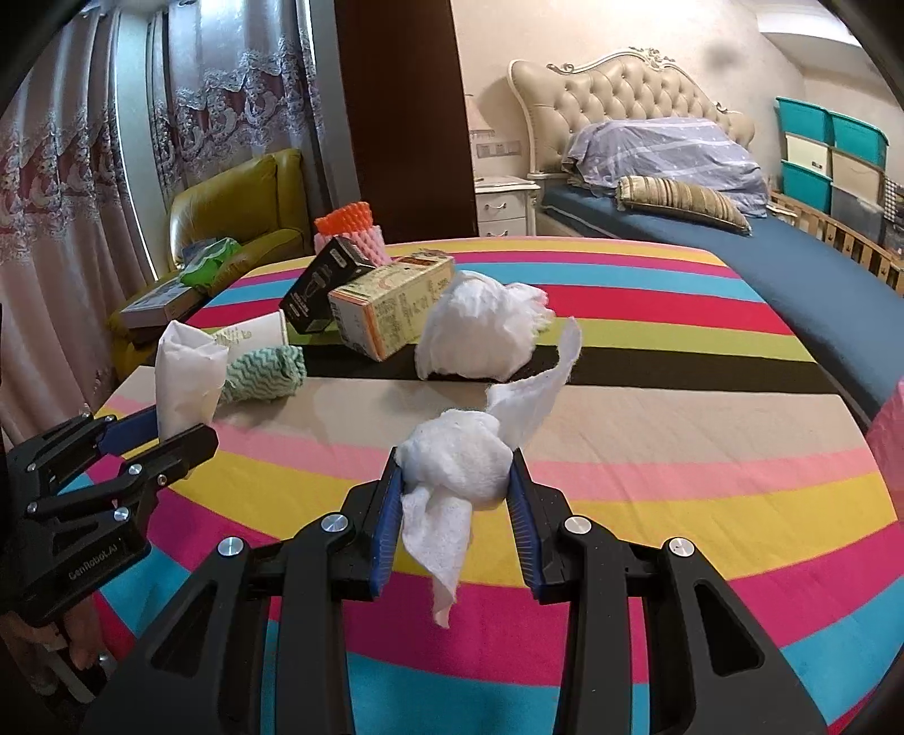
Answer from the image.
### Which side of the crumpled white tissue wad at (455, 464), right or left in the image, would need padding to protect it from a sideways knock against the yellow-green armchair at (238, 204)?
left

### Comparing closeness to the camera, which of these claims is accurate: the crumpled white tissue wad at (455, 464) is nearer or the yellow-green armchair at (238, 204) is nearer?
the crumpled white tissue wad is nearer

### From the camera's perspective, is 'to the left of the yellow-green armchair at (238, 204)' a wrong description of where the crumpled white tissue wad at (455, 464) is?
yes

